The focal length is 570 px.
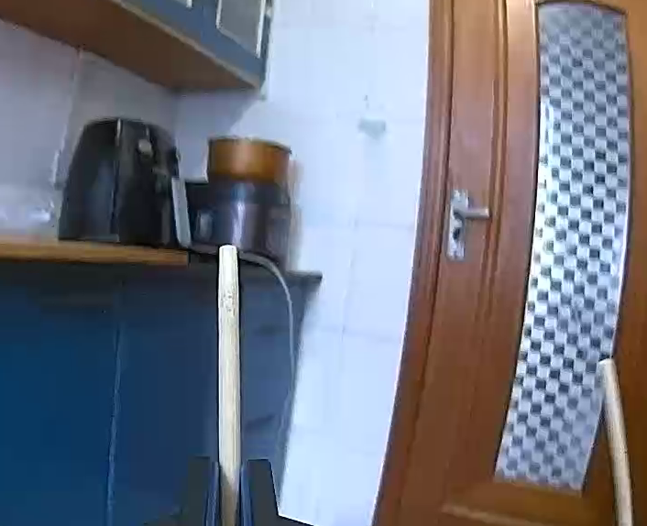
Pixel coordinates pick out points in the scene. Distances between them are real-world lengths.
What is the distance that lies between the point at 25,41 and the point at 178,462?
3.376 feet

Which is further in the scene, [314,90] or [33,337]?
[314,90]

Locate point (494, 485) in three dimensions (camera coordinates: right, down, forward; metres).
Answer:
(0.472, 0.572, 1.380)

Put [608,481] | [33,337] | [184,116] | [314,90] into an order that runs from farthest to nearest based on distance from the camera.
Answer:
[184,116]
[314,90]
[608,481]
[33,337]

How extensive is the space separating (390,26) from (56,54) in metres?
0.91

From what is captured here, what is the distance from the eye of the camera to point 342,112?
5.158 feet

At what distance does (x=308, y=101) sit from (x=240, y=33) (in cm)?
27.8

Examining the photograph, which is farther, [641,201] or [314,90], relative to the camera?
[314,90]

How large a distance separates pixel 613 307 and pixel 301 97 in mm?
1033

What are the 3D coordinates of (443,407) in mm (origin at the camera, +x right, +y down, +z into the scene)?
(322, 371, 1438)

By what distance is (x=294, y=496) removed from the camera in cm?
156.1

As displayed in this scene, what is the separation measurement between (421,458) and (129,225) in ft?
3.14

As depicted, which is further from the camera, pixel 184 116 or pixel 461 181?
pixel 184 116

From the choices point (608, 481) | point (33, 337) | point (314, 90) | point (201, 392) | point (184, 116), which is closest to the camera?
point (33, 337)

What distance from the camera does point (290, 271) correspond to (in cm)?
145.1

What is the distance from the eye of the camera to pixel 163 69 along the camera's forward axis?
4.827 feet

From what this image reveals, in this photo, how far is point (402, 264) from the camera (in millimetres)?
1499

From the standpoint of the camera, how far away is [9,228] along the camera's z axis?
900 mm

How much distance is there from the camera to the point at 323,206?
1.58m

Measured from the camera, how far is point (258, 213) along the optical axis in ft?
4.62

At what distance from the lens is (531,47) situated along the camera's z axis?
1.40 meters

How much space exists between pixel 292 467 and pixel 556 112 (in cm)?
123.7

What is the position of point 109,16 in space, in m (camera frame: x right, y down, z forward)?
(-0.448, -0.558, 1.107)
